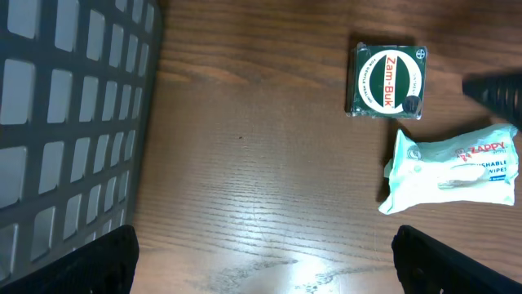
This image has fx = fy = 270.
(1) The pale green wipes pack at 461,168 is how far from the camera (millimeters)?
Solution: 225 mm
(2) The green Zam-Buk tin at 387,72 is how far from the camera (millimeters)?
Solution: 233 mm
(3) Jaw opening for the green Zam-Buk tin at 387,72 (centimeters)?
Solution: 6.5 cm
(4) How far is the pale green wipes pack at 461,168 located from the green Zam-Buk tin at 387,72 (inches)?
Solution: 4.1 in
